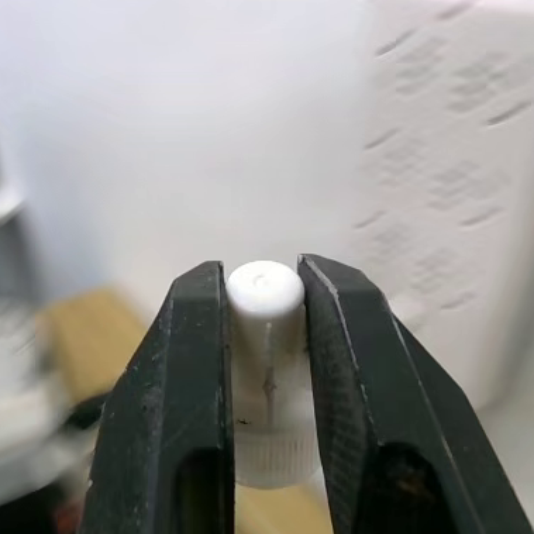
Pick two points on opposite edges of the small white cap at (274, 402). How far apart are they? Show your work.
Physical size: about 4.3 cm
Edges: (267, 260), (279, 487)
Size in the image = sqrt((279 - 267)^2 + (487 - 260)^2) = 227 px
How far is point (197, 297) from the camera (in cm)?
8.2
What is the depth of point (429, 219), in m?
0.212
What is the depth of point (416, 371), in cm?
6.7
